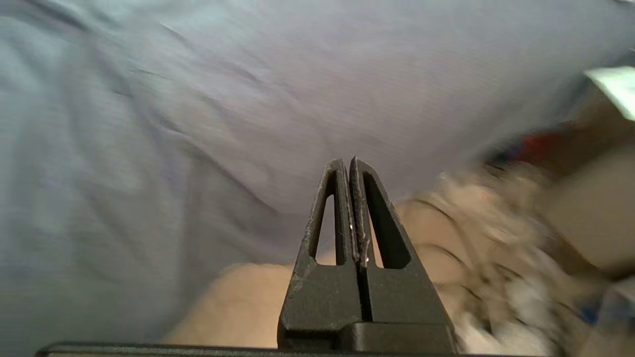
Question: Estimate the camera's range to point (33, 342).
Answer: roughly 24.2 cm

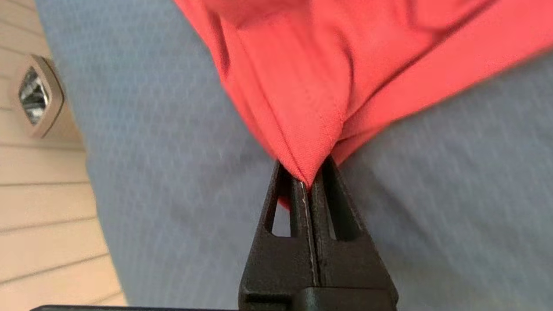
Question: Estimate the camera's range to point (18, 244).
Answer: roughly 70.4 cm

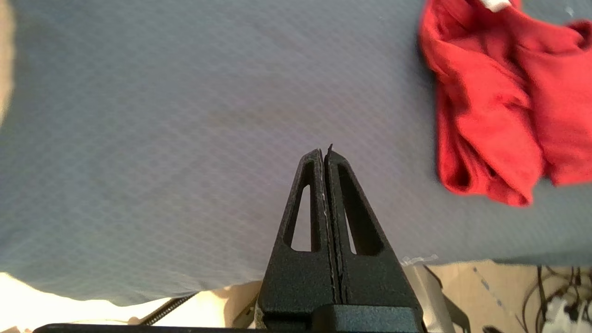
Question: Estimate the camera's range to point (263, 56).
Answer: roughly 22.3 cm

